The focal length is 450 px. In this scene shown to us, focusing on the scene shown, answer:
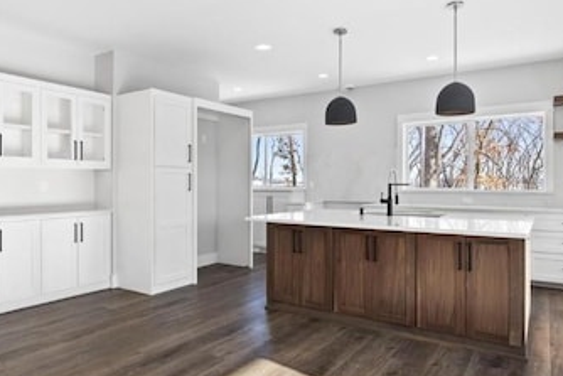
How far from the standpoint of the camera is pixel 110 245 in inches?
201

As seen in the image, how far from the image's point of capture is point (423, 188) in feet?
21.7

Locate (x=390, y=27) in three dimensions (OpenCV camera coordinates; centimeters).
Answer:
(107, -159, 449)

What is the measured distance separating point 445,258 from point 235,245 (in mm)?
3696

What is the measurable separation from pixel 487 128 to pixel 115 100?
4881 millimetres

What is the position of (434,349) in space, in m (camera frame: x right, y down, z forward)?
(1.14, 1.22, 3.42)

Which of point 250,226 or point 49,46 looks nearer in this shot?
point 49,46

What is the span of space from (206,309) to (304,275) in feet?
3.35

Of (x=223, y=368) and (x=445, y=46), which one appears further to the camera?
(x=445, y=46)

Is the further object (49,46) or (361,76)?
(361,76)

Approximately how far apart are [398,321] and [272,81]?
4.30 metres

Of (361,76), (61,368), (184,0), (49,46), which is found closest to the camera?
(61,368)

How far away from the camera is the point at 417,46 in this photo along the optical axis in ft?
16.7

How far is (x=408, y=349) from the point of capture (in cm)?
341

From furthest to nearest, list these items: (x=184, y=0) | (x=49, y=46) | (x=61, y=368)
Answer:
1. (x=49, y=46)
2. (x=184, y=0)
3. (x=61, y=368)

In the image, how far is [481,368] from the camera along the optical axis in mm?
3079

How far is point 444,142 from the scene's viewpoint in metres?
6.55

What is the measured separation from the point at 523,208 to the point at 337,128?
9.55 feet

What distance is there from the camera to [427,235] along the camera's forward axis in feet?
11.9

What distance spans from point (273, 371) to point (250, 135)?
3983 millimetres

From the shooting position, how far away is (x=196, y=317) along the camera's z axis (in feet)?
13.3

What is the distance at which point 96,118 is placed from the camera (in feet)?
16.5

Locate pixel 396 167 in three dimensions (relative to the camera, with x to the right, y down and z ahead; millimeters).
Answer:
(1727, -304, 6816)
